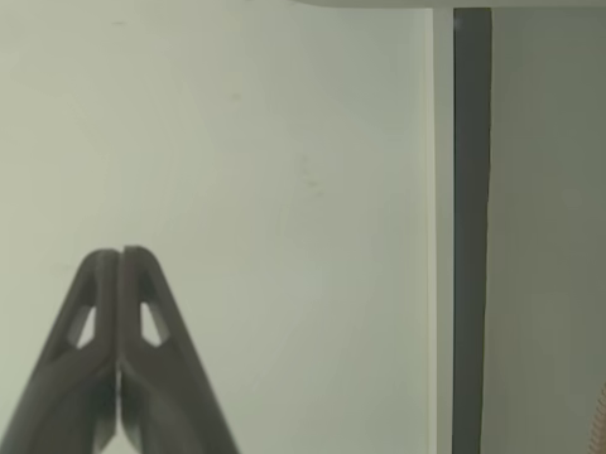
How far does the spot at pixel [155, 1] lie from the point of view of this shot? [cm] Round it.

Estimated at 56 cm.

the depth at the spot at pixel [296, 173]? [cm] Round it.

About 66 cm from the camera.

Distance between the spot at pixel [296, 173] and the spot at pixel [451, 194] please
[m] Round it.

Just about 0.18 m.

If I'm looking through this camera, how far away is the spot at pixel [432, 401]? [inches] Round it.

Approximately 32 in.

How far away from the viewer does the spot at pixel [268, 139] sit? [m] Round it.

Approximately 0.64 m.

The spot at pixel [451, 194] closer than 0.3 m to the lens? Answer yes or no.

no

